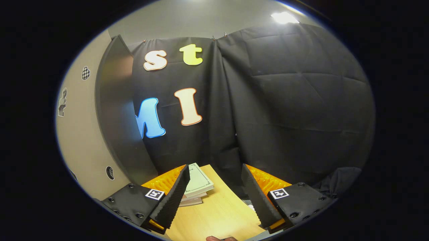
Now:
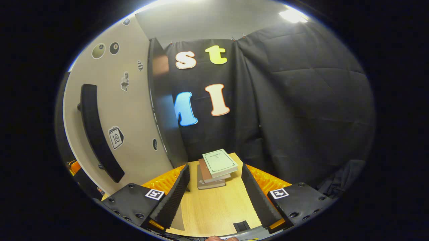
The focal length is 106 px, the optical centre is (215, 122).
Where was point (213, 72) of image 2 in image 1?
[185, 74]
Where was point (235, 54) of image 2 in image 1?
[212, 54]
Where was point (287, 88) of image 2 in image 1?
[270, 95]
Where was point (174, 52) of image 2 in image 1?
[145, 51]
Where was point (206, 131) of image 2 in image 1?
[176, 142]
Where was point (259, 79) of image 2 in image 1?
[237, 83]
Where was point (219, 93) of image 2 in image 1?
[190, 99]
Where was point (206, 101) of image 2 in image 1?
[175, 108]
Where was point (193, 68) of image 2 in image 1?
[163, 69]
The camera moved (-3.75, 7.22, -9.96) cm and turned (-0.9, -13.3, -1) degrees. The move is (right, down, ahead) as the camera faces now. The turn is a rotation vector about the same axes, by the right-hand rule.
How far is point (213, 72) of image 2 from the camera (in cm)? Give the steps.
Same point in image 1: (185, 74)
Lens distortion: too large to triangulate
Depth by eye ≈ 87.4 cm
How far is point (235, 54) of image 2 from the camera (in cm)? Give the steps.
Same point in image 1: (212, 54)
Lens distortion: too large to triangulate
Depth by eye ≈ 87.2 cm
